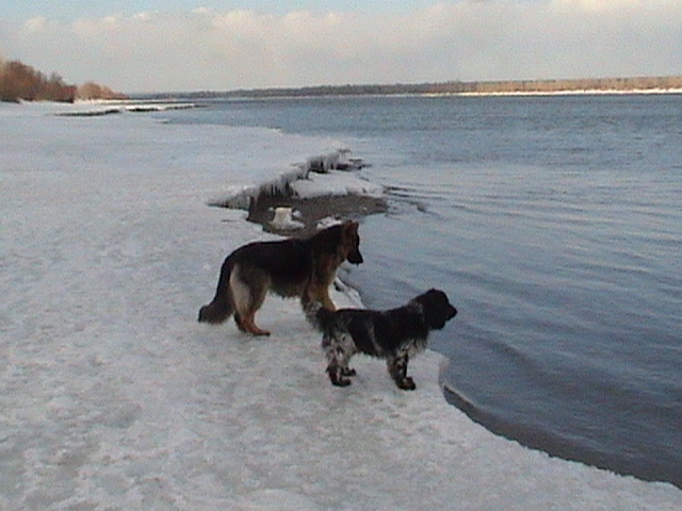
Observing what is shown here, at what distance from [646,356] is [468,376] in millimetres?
1971

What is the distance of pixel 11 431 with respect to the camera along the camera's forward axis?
4.91 meters

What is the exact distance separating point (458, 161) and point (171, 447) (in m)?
26.9

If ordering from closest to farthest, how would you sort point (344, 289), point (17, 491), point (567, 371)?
point (17, 491) → point (567, 371) → point (344, 289)

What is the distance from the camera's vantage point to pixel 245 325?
22.8 ft

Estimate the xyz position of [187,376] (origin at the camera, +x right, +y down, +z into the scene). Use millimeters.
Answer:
(-1136, 892, 5973)

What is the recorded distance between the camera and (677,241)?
13656mm

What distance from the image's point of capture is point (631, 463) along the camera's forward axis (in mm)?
5652

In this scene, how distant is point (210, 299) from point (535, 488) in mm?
4327

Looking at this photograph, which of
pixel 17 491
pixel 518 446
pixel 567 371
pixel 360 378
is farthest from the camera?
pixel 567 371

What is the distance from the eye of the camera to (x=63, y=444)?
4.76m

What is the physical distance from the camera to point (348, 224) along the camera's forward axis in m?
7.05

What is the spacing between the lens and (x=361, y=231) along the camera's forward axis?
14930mm

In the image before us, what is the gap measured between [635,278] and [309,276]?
231 inches

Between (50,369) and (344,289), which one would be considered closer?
(50,369)

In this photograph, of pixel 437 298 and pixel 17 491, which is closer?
pixel 17 491

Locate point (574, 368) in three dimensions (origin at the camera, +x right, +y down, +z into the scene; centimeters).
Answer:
(219, 106, 758)

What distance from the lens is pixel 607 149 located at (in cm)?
3588

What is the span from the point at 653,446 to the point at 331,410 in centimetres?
241

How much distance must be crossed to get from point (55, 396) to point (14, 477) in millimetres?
1155

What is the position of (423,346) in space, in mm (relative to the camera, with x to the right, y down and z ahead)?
(614, 678, 6023)

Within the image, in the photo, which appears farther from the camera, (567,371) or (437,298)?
(567,371)

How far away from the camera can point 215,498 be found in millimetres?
4191
